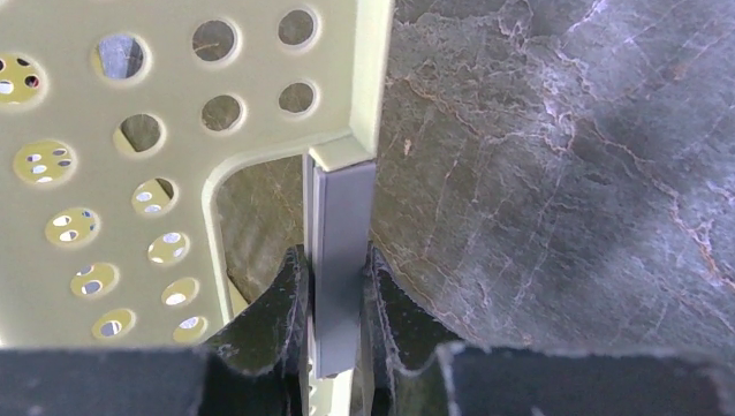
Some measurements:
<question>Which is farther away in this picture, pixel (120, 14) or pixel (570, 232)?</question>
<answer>pixel (570, 232)</answer>
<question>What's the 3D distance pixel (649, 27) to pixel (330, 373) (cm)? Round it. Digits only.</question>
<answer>13</answer>
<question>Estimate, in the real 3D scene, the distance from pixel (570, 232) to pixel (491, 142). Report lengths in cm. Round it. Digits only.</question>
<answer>3</answer>
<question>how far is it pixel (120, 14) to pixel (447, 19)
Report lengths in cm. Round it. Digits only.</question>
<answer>10</answer>
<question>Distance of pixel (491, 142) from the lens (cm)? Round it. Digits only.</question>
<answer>15</answer>
